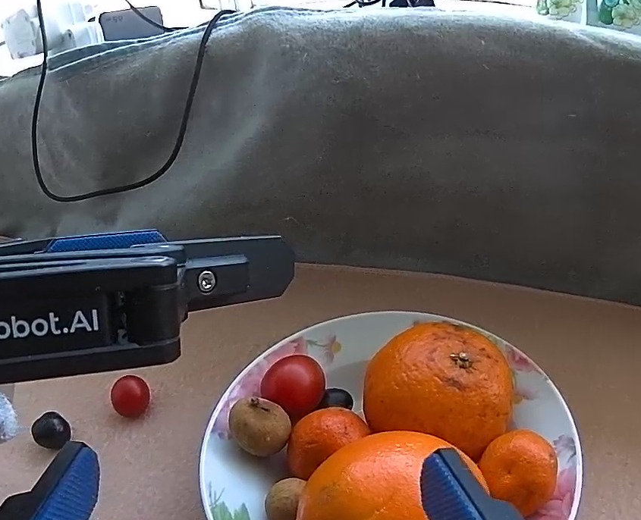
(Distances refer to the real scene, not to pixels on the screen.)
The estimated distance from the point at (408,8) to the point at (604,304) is 24.1cm.
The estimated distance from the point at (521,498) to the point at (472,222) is 18.2cm.
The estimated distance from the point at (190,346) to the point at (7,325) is 24.3cm.
